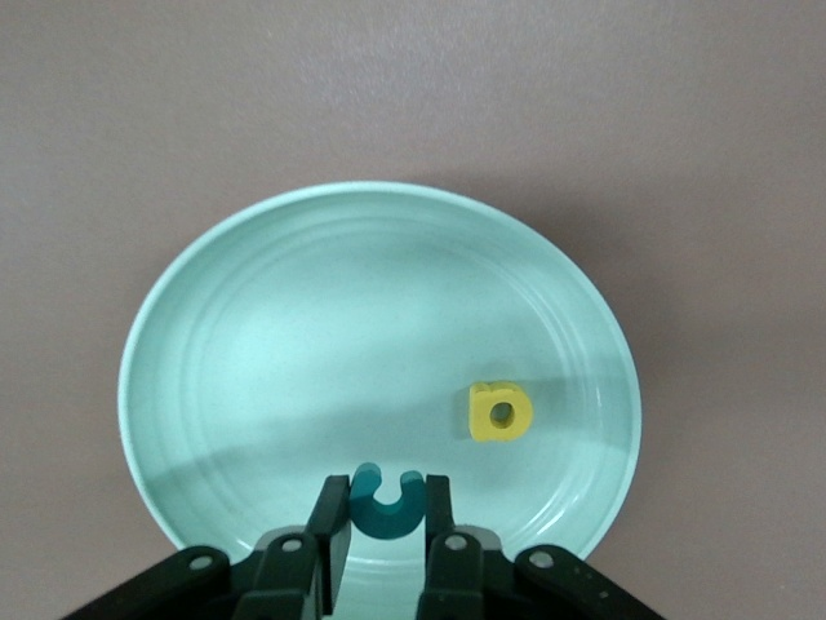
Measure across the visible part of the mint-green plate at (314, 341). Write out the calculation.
Real size ≈ 18.7 cm
Opposite edges: (121, 373), (632, 367)
Size in the image = √((632 - 121)² + (373 - 367)²) = 511 px
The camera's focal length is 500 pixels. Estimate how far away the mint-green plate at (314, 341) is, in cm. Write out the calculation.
Distance = focal length × real size / size in the image = 500 × 18.7 / 511 = 18.3 cm
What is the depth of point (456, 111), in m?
0.179
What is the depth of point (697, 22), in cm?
16.8
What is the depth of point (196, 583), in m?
0.102
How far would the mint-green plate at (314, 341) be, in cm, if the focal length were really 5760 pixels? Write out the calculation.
Distance = focal length × real size / size in the image = 5760 × 18.7 / 511 = 210.8 cm
